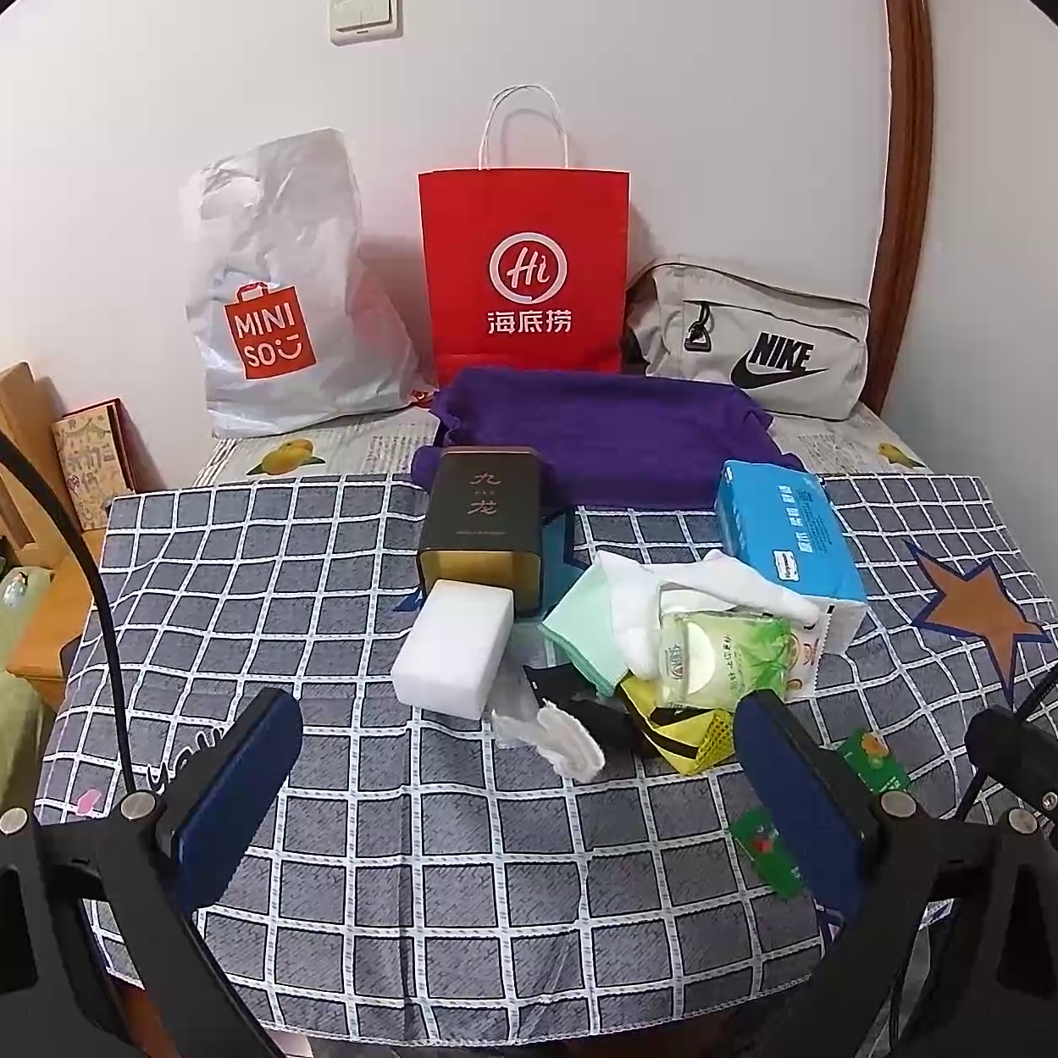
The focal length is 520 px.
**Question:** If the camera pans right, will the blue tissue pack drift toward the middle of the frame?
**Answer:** yes

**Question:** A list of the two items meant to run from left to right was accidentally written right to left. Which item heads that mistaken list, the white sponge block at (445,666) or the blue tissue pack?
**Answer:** the blue tissue pack

